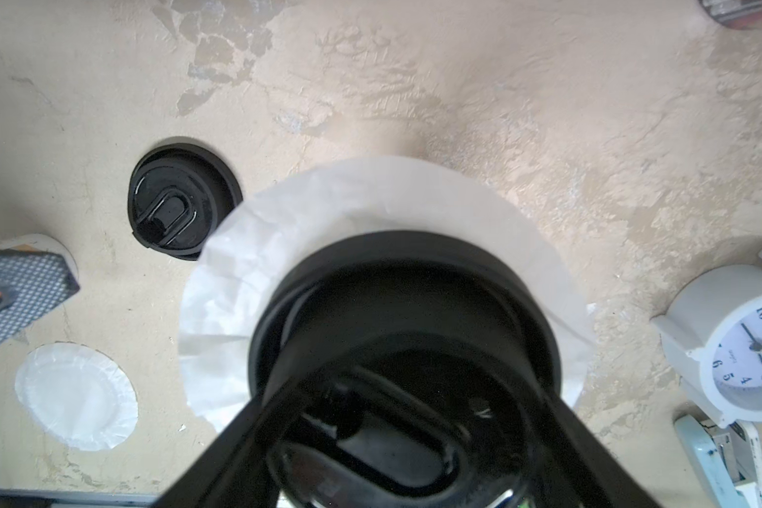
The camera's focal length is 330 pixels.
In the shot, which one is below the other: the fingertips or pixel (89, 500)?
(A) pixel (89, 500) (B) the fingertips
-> (A)
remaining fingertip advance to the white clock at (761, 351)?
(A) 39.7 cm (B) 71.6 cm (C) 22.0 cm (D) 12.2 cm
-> (D)
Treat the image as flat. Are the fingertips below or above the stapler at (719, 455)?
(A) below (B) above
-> (B)
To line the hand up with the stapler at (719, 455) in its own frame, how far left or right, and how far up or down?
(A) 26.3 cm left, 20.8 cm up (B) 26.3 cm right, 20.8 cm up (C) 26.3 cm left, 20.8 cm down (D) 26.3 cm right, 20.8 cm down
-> (D)
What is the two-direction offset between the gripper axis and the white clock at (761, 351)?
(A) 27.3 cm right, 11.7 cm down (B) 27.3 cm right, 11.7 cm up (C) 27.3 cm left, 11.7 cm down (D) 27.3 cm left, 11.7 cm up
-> (A)
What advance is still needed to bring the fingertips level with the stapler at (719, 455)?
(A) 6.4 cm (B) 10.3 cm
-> (B)
